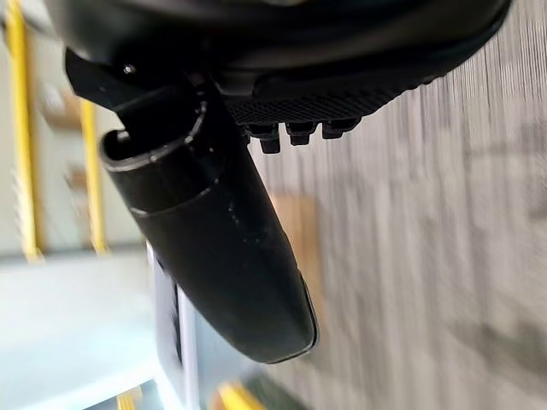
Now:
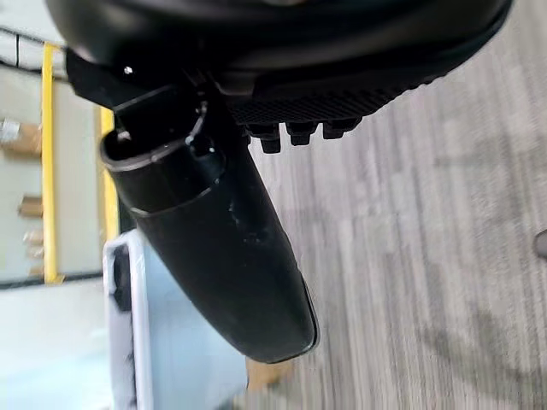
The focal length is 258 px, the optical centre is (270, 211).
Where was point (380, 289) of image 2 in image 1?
[417, 255]
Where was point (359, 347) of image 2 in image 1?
[391, 311]
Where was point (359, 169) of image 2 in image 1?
[400, 130]
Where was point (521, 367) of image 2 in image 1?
out of view
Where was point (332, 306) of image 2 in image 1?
[364, 272]
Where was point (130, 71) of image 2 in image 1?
on the gripper
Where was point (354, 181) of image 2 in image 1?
[394, 143]
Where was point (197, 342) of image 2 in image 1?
hidden
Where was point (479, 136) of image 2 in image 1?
[541, 87]
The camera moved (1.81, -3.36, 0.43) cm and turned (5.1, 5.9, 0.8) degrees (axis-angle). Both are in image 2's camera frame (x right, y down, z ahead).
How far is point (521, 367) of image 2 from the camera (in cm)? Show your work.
Match in image 1: out of view, so can't triangulate
Depth by eye ≈ 43.0 cm
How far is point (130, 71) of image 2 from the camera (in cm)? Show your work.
Match in image 1: it moves with the camera, so can't triangulate
Depth by eye ≈ 5.1 cm
